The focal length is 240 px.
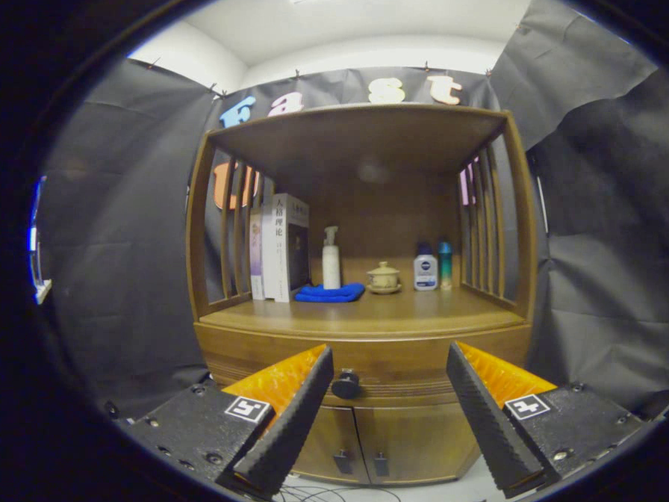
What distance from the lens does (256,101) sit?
1.141 m

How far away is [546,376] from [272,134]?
119.9cm

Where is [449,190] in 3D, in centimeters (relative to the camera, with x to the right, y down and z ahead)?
(31.2, -20.0, 60.7)

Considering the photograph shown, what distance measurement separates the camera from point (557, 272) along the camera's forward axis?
0.628m

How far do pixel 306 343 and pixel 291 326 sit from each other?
2.04 inches

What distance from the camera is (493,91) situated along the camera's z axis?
2.689 feet

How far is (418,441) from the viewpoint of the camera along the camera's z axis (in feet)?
0.873

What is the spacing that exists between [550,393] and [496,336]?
25.5 cm

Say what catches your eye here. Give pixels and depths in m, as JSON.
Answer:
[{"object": "slatted-side wooden hutch", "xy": [362, 134], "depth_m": 0.414}]

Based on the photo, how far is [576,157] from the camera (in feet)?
1.693

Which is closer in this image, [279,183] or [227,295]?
[227,295]

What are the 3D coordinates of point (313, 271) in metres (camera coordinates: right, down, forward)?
(-0.059, 0.065, 0.683)

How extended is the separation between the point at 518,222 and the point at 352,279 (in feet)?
1.515

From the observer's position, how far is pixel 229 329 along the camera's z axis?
1.138 feet

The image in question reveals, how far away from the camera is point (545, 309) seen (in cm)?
64.8

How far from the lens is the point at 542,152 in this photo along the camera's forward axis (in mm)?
713

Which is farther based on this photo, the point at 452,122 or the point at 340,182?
the point at 340,182

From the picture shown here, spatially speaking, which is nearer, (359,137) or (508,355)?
(508,355)
